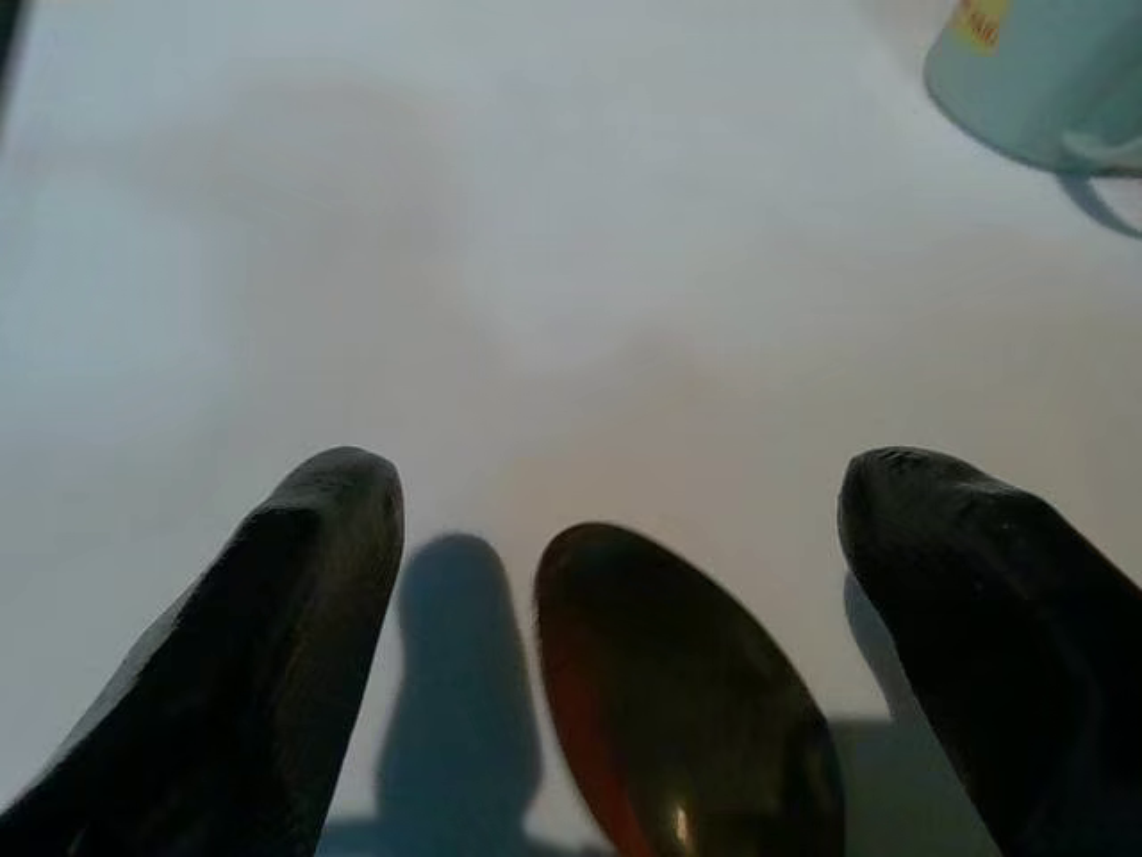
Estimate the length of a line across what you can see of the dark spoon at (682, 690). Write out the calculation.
True span ~ 4.1 cm
Opposite edges: (545, 690), (809, 690)
Apparent span = 809 - 545 = 264 px
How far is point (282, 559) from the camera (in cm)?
6.8
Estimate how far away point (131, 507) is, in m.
0.124
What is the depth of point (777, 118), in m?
0.228
